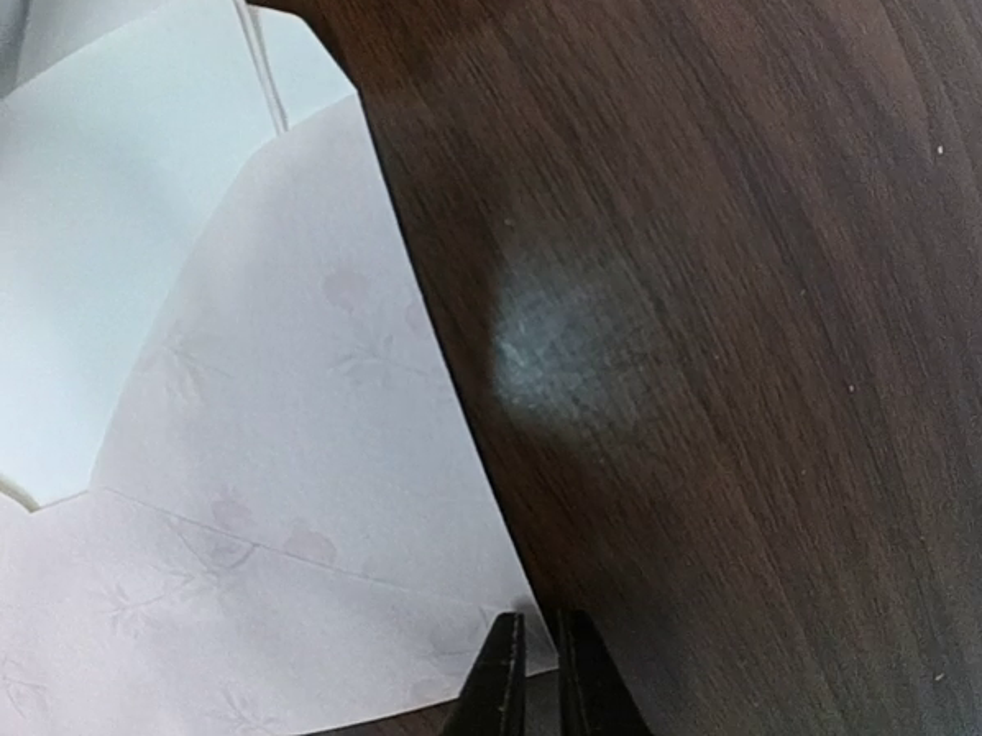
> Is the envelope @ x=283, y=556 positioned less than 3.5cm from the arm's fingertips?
No.
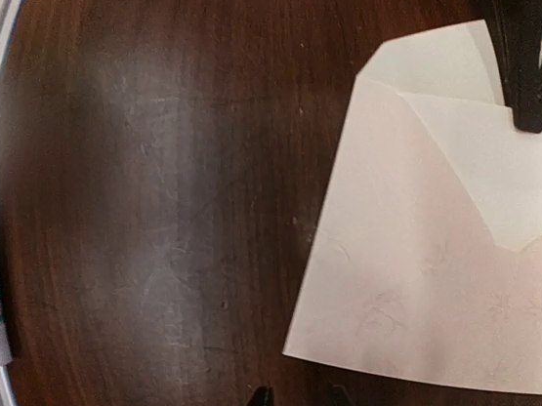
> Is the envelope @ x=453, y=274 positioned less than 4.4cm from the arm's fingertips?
No.
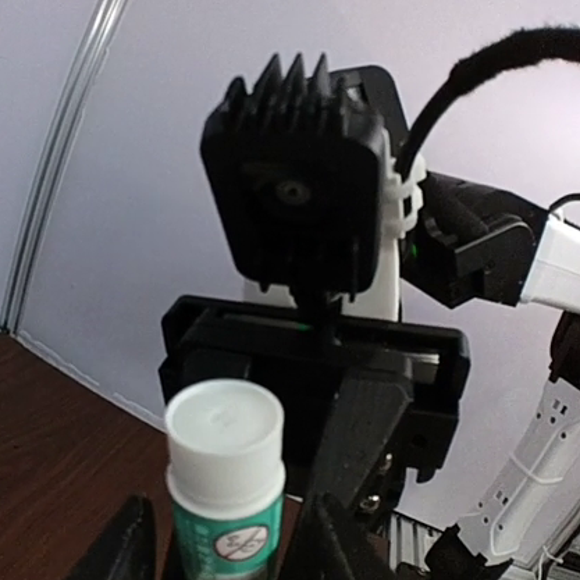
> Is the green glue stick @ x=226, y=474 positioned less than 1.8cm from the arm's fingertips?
No.
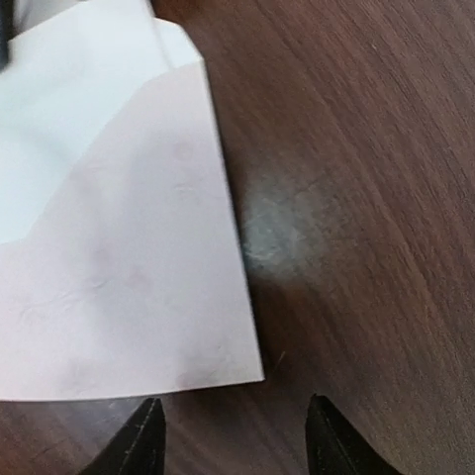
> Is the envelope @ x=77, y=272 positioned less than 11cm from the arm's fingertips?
Yes.
